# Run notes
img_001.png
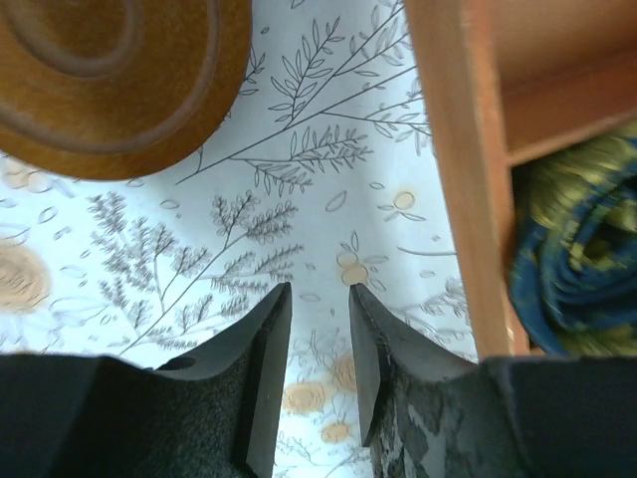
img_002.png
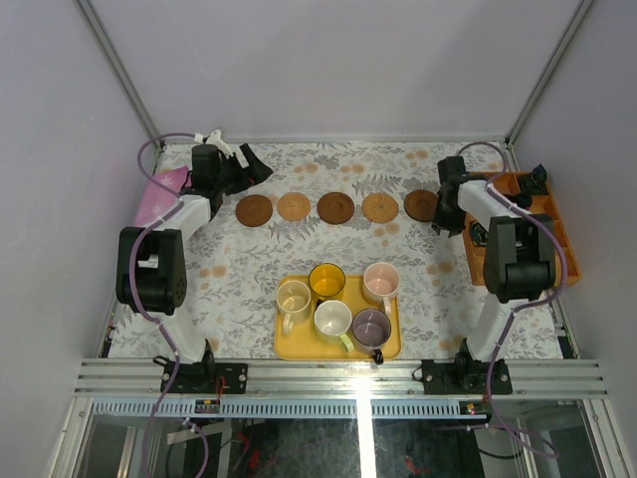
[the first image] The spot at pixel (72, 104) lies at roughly 5.1 inches from the camera.
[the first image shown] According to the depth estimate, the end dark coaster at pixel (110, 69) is 5.0 inches from the camera.
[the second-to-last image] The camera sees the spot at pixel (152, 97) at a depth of 5.2 inches.
